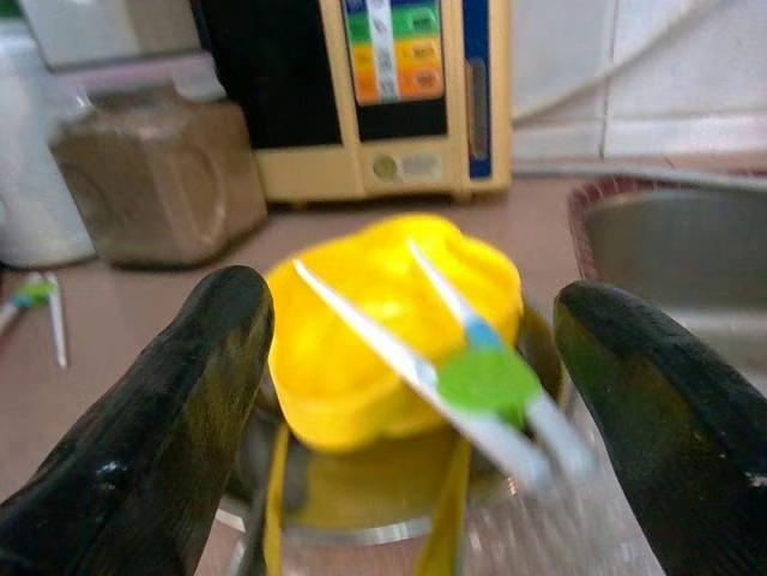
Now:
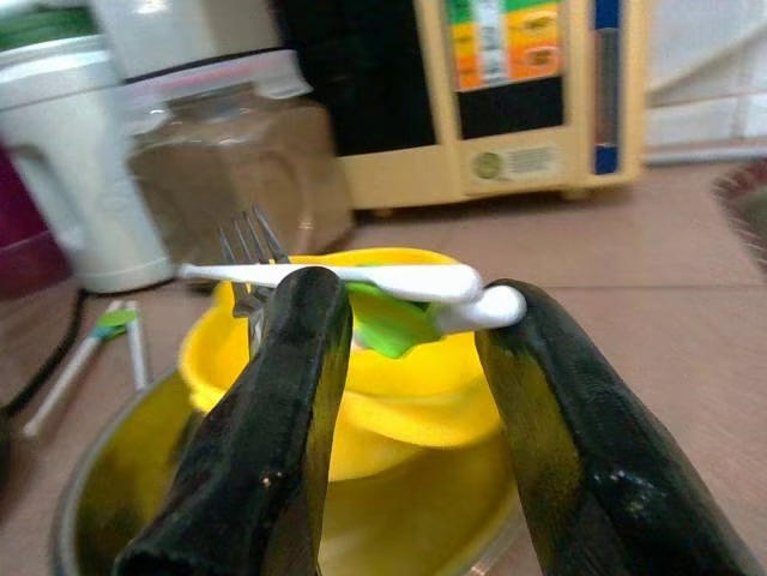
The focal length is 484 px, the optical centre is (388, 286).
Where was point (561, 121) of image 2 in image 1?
[443, 134]
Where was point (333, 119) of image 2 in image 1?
[247, 118]
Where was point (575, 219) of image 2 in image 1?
[457, 217]
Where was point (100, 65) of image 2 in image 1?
[25, 53]
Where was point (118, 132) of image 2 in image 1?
[42, 117]
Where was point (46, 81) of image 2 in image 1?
out of view
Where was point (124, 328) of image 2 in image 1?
[44, 300]
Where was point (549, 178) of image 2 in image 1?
[435, 181]
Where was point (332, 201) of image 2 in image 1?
[247, 191]
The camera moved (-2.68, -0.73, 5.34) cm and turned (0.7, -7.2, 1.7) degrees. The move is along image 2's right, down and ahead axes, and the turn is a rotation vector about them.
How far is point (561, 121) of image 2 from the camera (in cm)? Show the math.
Match in image 1: (443, 134)
Lens distortion: small
Corrected for the turn = (443, 134) rotated by (-0.7, 7.2, -1.7) degrees = (501, 135)
Disparity in x = 501 − 561 = -60 px
Pixels from centre = 501 − 388 = 113 px
Depth = (focal length × move right − pixels from centre × move ahead) / disparity = (484 × (-2.68) − 113 × 5.34) / (-60) = (-1297.12 − 603.42) / (-60) = -1900.54 / (-60) = 31.7 cm
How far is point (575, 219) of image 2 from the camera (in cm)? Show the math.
Match in image 1: (457, 217)
Lens distortion: small
Corrected for the turn = (457, 217) rotated by (-0.7, 7.2, -1.7) degrees = (518, 218)
Disparity in x = 518 − 575 = -57 px
Pixels from centre = 518 − 388 = 130 px
Depth = (focal length × move right − pixels from centre × move ahead) / disparity = (484 × (-2.68) − 130 × 5.34) / (-57) = (-1297.12 − 694.2) / (-57) = -1991.32 / (-57) = 34.9 cm
